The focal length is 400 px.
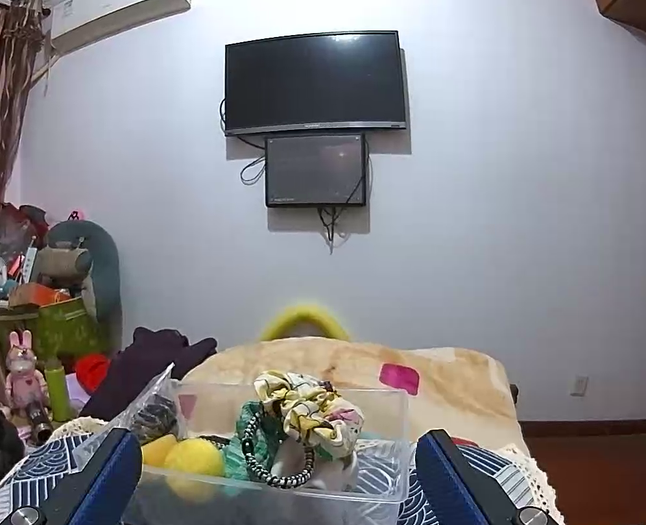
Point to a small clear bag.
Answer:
(148,401)

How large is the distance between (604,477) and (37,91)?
340.7 centimetres

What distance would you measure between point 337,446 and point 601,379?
1828mm

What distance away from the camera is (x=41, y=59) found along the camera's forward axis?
5.621 feet

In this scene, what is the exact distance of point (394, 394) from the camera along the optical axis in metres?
0.352

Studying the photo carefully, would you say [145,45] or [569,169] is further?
[145,45]

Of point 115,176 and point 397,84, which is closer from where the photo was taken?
point 397,84

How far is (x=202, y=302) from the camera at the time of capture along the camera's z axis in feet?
5.604

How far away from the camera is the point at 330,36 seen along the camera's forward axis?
145.8 cm

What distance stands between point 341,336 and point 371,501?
1.412 meters

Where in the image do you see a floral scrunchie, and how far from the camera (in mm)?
(307,408), 243 mm

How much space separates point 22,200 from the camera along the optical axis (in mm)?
1805

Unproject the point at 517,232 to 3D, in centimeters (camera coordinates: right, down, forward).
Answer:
(78.3, -14.6, 148.9)

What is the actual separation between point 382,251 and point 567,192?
2.778 feet

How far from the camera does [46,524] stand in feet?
0.171

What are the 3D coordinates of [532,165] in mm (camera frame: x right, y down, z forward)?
(854, -423, 1455)

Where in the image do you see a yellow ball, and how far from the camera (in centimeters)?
(193, 466), 24.0 centimeters

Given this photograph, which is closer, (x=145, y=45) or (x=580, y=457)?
(x=580, y=457)

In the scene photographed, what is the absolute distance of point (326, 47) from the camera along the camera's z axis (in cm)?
146.8

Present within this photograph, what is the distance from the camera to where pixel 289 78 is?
4.926 ft

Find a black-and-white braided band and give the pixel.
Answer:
(278,481)
